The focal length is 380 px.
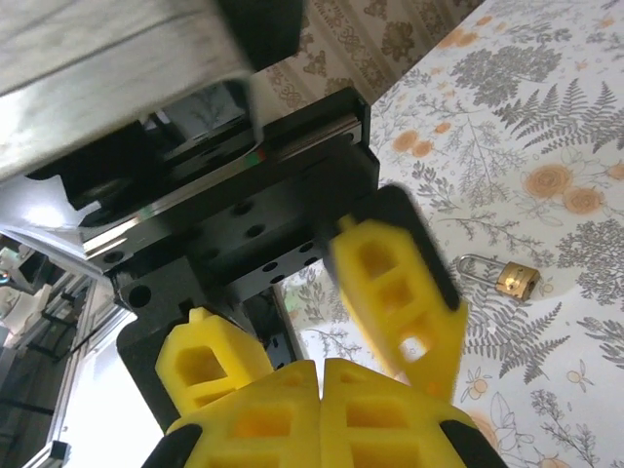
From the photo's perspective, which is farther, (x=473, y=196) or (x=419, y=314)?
(x=473, y=196)

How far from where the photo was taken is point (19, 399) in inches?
107.55

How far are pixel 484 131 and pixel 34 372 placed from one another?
3.45 meters

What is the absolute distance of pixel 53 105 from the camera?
45 millimetres

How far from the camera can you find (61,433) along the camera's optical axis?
72.2 cm

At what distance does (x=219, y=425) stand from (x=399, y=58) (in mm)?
762

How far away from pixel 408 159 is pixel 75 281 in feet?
3.53

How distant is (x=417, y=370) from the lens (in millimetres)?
100

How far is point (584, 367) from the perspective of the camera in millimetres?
274

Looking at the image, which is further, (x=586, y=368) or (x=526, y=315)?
(x=526, y=315)

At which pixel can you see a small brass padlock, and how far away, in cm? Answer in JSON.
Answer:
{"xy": [516, 281], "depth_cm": 32.5}

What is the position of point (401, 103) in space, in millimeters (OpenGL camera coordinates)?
(137, 207, -604)

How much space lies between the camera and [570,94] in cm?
41.2

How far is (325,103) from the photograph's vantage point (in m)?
0.12

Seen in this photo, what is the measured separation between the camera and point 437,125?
0.52 meters

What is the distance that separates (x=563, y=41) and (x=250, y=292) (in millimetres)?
520

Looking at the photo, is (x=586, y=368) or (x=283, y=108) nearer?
(x=586, y=368)

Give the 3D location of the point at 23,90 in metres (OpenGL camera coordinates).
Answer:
(-0.034, 0.017, -0.044)
